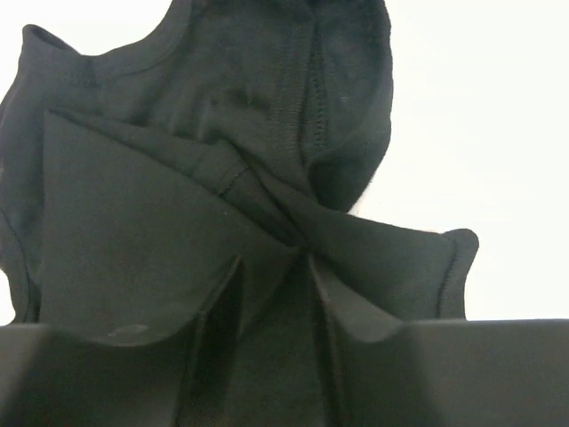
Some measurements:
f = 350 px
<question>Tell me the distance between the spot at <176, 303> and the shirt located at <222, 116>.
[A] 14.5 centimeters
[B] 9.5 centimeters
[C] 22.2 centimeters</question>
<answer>[B]</answer>
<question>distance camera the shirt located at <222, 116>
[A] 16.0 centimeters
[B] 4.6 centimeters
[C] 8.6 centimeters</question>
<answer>[A]</answer>
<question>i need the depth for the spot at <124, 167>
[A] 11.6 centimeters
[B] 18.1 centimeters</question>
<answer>[B]</answer>
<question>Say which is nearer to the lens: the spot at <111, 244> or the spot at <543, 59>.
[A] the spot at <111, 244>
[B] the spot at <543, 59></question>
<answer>[B]</answer>
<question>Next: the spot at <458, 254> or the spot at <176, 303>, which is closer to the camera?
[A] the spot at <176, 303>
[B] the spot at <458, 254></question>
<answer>[A]</answer>
